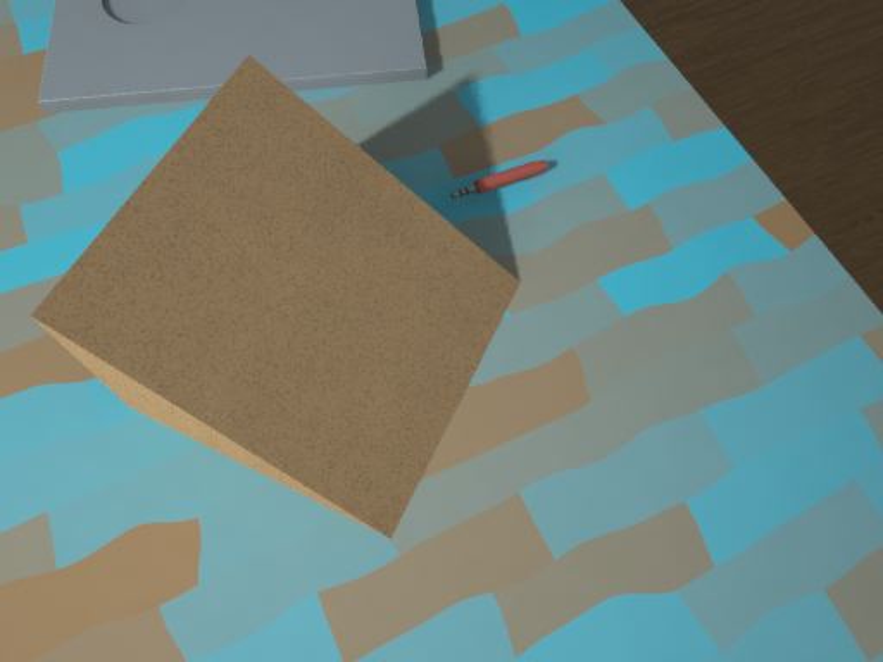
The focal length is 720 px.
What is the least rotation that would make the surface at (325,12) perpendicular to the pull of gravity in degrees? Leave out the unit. 0
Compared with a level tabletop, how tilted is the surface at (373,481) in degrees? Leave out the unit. 34
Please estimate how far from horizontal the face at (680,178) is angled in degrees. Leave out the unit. 0
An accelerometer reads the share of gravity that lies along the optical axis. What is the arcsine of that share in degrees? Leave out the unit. 63
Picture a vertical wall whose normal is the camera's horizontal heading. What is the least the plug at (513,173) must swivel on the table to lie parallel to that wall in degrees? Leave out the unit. 22
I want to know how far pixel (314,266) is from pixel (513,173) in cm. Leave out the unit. 12.9
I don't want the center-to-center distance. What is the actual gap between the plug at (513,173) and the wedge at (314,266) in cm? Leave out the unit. 2.9
